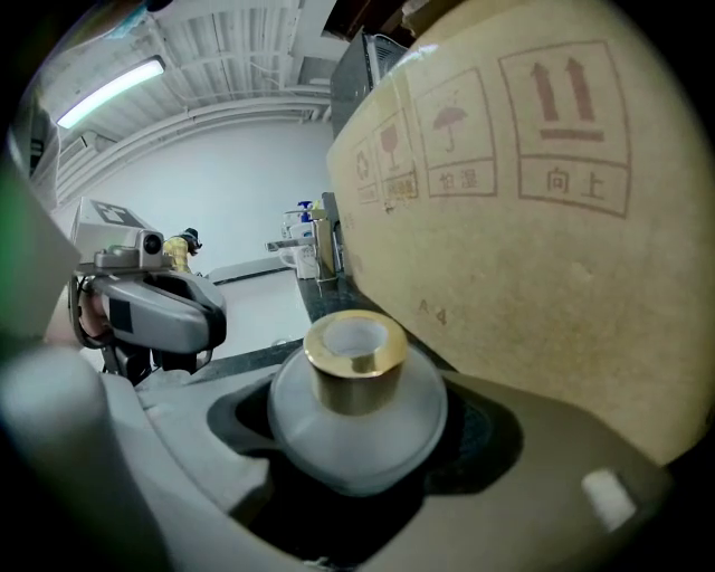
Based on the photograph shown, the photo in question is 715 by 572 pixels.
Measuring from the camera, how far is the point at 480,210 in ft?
0.26

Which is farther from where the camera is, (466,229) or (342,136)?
(342,136)

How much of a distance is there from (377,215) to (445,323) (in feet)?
0.45

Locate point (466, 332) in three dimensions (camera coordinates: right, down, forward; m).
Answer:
(0.089, 0.040, 0.124)

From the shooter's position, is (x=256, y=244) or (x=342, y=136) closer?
(x=342, y=136)

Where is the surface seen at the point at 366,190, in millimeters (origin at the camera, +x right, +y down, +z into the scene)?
(10, -112, 185)

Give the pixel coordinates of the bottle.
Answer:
(355,393)

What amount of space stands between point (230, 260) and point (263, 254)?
0.46 metres

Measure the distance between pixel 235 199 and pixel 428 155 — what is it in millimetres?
2557

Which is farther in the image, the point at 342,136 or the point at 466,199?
the point at 342,136

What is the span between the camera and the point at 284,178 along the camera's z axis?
1954 millimetres

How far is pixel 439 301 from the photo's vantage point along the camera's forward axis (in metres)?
0.14

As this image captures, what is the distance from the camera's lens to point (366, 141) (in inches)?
5.62

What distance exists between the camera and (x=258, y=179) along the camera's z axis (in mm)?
1817

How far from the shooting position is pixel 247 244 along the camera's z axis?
2.00m

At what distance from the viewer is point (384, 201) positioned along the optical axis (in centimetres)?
16.0

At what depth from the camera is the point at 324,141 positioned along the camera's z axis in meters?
2.00

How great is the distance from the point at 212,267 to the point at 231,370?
8.258ft
